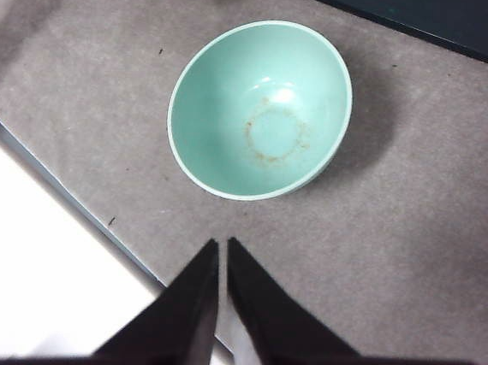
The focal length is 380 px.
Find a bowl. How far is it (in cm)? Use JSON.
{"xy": [259, 108], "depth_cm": 29.3}
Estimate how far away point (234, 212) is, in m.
0.286
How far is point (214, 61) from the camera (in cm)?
27.0
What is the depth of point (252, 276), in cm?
9.4
